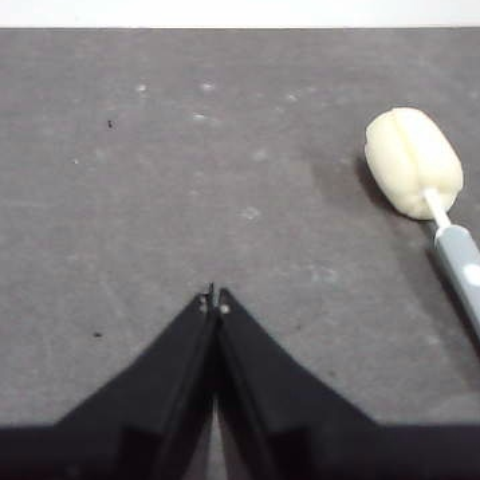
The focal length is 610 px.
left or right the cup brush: Right
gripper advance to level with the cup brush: 19.0 centimeters
